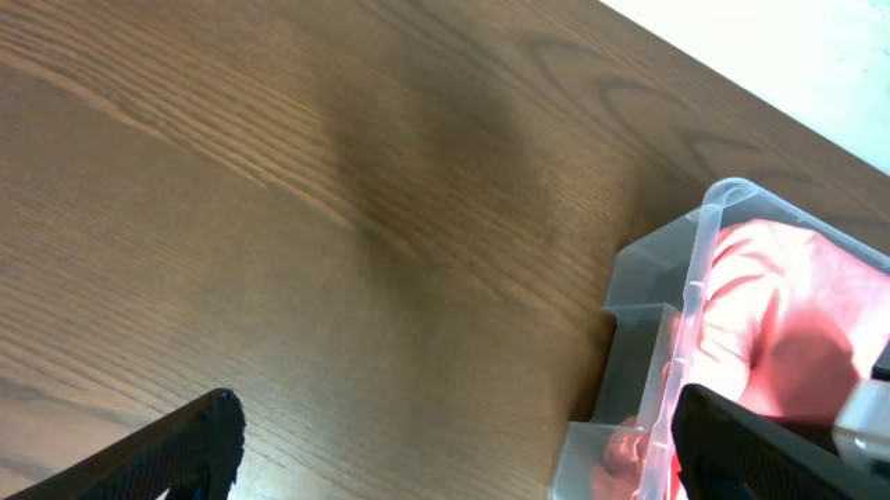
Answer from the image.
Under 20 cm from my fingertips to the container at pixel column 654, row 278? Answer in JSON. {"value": false}
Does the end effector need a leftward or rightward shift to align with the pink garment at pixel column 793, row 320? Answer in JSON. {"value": "right"}
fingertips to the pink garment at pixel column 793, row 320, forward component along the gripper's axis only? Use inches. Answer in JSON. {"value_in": 6.4}
